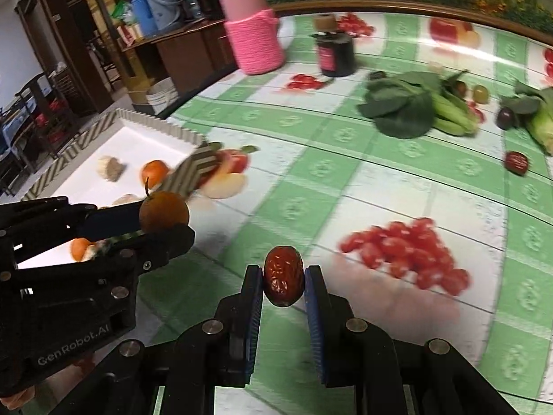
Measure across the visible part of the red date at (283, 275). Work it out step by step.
Real size ≈ 2.8 cm
Endpoints: (283, 245), (283, 307)
Apparent size = 307 - 245 = 62 px
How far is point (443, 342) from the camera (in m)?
0.06
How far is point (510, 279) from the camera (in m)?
0.13
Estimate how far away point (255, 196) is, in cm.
23.5
